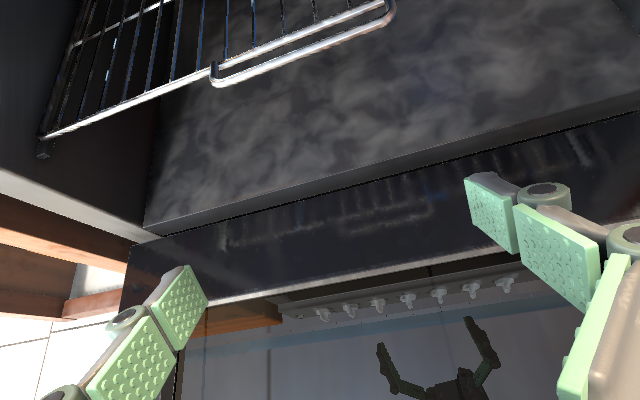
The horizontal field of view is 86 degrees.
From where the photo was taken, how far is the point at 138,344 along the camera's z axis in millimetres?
124

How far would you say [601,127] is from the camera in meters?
0.35

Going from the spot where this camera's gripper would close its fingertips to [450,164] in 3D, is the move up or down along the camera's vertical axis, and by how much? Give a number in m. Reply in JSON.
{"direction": "up", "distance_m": 0.062}

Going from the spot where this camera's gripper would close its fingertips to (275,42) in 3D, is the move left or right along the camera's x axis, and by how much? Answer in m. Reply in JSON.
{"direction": "left", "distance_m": 0.043}

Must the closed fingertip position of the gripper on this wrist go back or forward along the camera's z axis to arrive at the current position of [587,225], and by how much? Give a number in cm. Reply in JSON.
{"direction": "back", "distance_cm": 7.1}

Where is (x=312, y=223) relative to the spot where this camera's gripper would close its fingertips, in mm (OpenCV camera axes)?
(-13, 7, 256)

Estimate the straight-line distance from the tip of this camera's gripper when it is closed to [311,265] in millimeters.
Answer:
239

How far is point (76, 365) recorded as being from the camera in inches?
33.62

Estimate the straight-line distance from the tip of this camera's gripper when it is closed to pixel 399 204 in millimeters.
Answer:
243

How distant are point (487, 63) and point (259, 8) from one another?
413mm

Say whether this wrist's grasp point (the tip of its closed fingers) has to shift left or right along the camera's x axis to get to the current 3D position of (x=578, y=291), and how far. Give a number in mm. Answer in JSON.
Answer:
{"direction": "right", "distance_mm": 68}

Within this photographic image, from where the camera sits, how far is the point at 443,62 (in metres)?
0.43

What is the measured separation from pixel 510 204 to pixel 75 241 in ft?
1.84

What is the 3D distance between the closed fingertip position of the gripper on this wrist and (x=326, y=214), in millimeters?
254

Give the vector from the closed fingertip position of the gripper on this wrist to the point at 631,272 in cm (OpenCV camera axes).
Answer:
(6.5, -0.6, -9.3)

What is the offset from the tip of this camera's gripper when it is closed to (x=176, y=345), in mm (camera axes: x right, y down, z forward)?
(-65, 40, -22)

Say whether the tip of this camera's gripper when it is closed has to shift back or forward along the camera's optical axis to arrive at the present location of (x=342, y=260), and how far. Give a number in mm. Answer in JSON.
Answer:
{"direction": "forward", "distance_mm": 221}

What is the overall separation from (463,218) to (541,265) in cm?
26.3

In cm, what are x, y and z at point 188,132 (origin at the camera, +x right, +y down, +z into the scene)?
(-20.9, -10.7, 54.6)

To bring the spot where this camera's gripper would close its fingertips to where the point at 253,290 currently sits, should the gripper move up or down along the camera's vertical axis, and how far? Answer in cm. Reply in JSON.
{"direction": "down", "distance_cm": 8.8}
